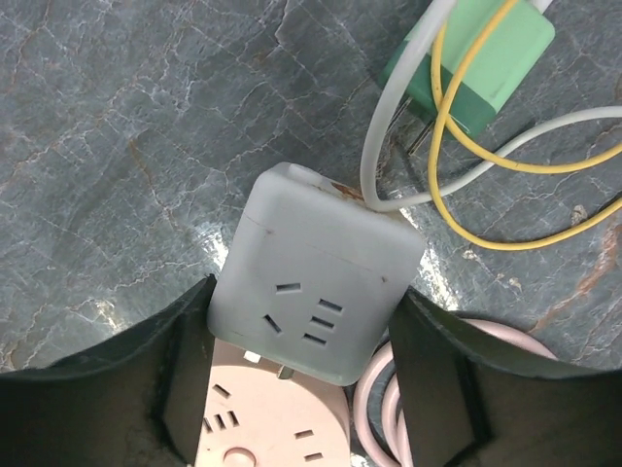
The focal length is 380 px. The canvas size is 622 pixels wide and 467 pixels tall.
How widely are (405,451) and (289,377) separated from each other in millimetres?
75

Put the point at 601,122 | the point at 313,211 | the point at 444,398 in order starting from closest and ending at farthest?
the point at 444,398
the point at 313,211
the point at 601,122

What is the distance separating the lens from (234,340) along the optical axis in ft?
0.402

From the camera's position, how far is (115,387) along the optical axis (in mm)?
67

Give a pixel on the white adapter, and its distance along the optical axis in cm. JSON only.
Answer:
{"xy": [321, 268], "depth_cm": 11.5}

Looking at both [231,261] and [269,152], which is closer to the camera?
[231,261]

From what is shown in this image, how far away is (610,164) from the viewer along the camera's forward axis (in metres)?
0.157

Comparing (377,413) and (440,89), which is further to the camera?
(377,413)

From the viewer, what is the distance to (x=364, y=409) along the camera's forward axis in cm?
18.6

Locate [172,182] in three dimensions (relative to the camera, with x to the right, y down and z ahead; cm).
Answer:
(-6.0, -2.3, 16.8)

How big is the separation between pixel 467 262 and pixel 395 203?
62 millimetres

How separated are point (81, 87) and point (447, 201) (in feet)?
0.538

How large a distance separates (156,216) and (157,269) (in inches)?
1.01

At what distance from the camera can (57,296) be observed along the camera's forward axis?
185mm

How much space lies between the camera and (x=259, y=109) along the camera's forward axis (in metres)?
0.159

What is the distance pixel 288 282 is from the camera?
11.7 centimetres

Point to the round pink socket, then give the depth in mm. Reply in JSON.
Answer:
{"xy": [277, 433], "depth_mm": 163}

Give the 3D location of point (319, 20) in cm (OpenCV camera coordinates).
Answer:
(0.4, -8.4, 14.9)

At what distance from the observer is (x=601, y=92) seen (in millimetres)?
150
